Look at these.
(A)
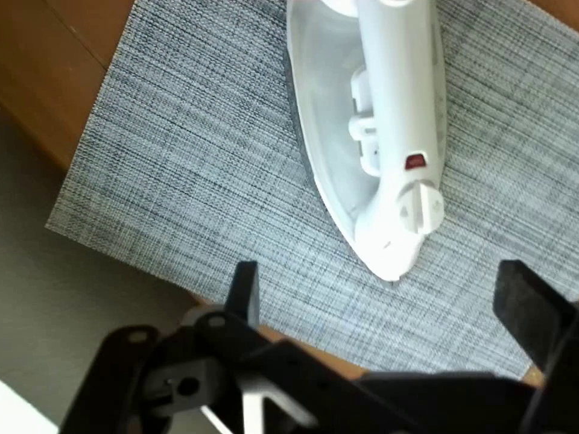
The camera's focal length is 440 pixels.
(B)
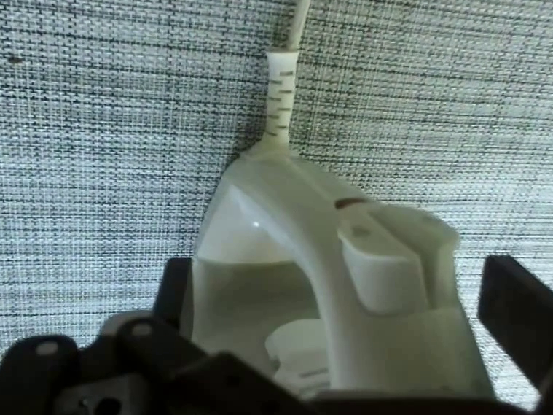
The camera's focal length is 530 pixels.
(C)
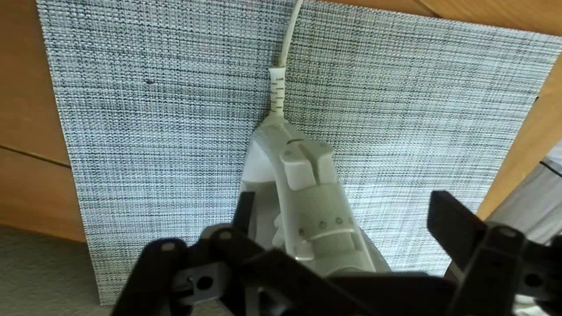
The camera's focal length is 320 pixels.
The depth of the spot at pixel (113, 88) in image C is 25.0 cm.
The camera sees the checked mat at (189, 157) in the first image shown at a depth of 36.0 cm.
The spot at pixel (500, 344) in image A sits 39.1 cm from the camera.
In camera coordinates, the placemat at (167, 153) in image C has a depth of 28.4 cm.
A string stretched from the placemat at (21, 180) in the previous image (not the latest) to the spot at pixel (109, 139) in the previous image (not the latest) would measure 4.4 cm.
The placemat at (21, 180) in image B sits 23.0 cm from the camera.
